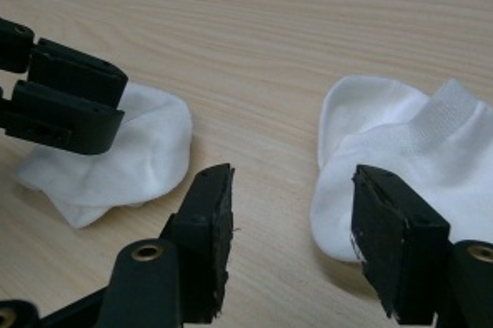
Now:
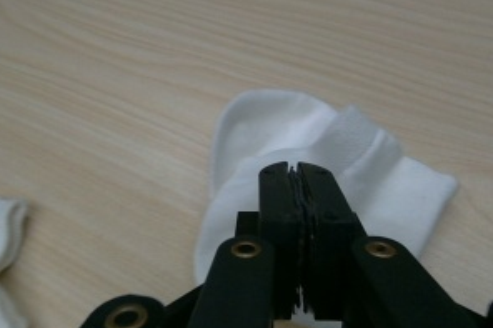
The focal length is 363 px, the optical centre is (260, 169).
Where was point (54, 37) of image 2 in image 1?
[163, 50]
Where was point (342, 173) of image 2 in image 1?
[445, 140]
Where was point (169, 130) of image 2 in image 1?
[270, 119]
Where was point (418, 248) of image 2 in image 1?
out of view
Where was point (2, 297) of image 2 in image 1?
hidden
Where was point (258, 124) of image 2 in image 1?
[358, 105]
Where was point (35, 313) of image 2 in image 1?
hidden
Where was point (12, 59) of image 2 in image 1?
[130, 68]
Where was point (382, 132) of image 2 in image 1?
[481, 103]
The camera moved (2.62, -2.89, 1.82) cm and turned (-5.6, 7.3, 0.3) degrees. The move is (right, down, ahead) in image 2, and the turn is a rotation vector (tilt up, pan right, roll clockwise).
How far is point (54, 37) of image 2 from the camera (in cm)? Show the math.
In image 1: (163, 50)
Lens distortion: small
Without the rotation = (163, 50) rotated by (5.6, -7.3, -0.3) degrees = (106, 3)
Disparity in x = 106 − 54 = 52 px
Pixels from centre = 106 − 260 = -154 px
Depth = (focal length × move right − pixels from centre × move ahead) ÷ disparity = (363 × 2.62 − (-154) × 1.82) ÷ 52 = (951.06 − (-280.28)) ÷ 52 = 1231.34 ÷ 52 = 23.7 cm
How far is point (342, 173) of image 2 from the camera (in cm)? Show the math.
In image 1: (445, 140)
Lens distortion: small
Without the rotation = (445, 140) rotated by (5.6, -7.3, -0.3) degrees = (392, 106)
Disparity in y = 106 − 173 = -67 px
Pixels from centre = 106 − 169 = -63 px
Depth = (focal length × move down − pixels from centre × move ahead) ÷ disparity = (363 × (-2.89) − (-63) × 1.82) ÷ (-67) = (-1049.07 − (-114.66)) ÷ (-67) = -934.41 ÷ (-67) = 13.9 cm
